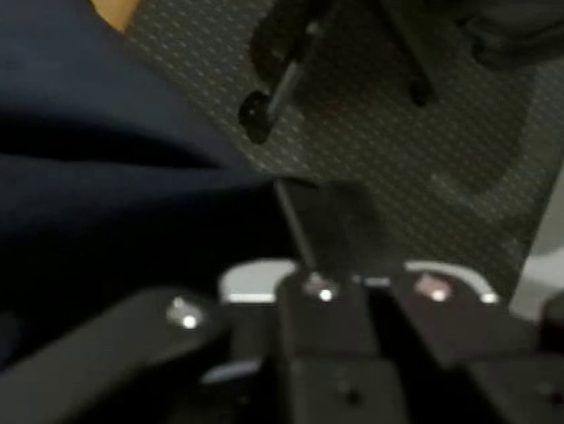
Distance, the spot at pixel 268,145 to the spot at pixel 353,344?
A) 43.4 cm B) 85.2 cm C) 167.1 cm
C)
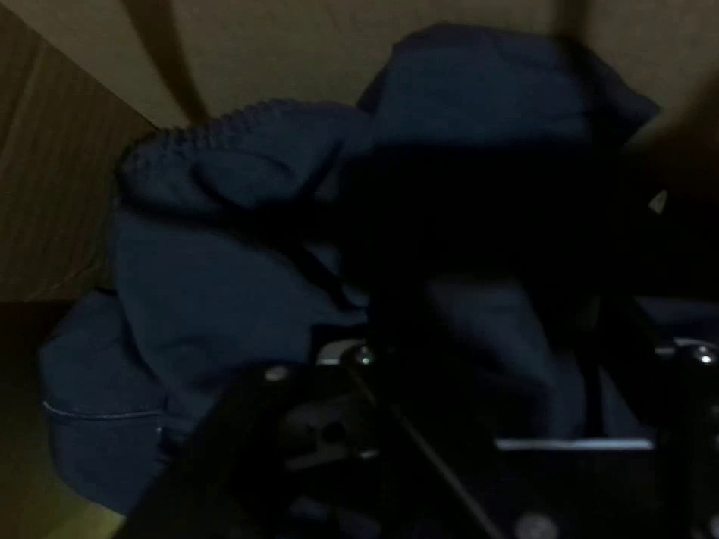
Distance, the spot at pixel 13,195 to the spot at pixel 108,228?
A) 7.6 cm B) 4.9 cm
B)
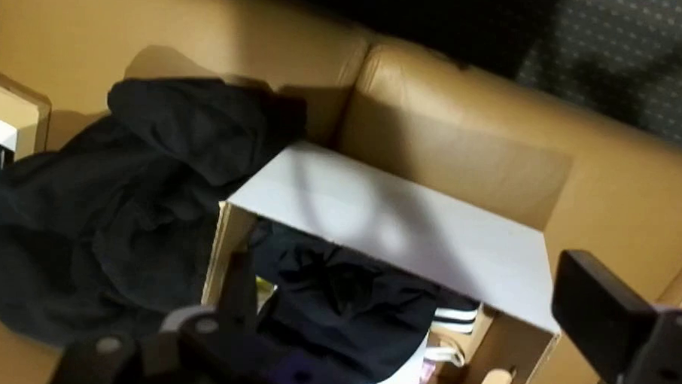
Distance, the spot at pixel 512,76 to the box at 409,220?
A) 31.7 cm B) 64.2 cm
B)
